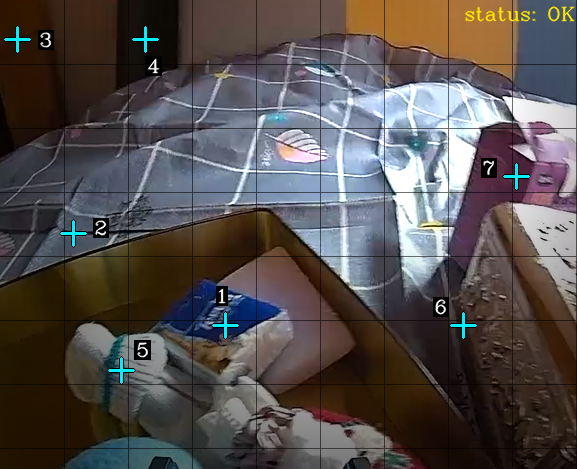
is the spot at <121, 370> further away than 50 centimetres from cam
No.
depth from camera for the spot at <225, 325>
Close to 24.4 centimetres.
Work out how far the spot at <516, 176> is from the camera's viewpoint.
Close to 29.4 centimetres.
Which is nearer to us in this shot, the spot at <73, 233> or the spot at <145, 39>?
The spot at <73, 233> is closer to the camera.
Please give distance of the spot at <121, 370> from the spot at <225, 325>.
They're about 6.2 centimetres apart.
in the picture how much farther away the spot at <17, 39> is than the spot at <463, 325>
I'd say 77.4 centimetres.
